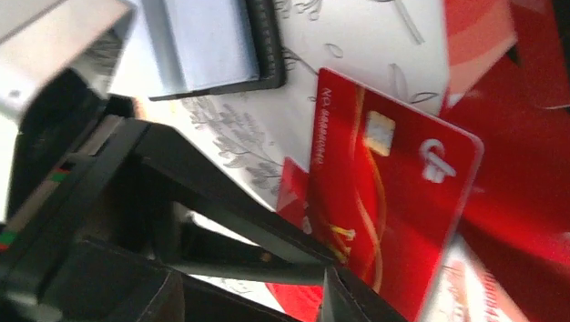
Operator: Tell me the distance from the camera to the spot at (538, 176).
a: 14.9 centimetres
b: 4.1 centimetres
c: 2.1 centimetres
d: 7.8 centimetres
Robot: d
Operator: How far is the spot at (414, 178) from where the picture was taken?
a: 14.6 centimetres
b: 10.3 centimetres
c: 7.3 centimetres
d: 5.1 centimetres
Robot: b
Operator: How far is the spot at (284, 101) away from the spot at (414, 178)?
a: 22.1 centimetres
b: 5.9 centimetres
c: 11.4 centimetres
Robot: b
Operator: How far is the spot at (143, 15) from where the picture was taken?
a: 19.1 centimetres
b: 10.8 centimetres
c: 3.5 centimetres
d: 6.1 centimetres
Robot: a
